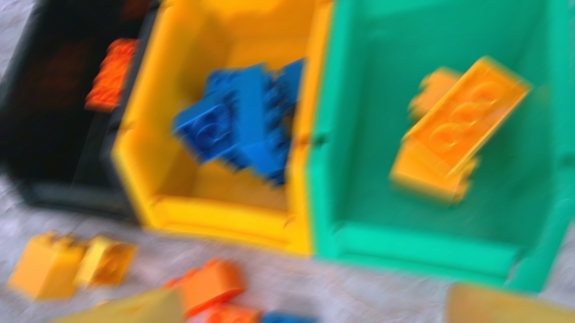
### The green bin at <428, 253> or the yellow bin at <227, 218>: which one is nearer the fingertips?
The green bin.

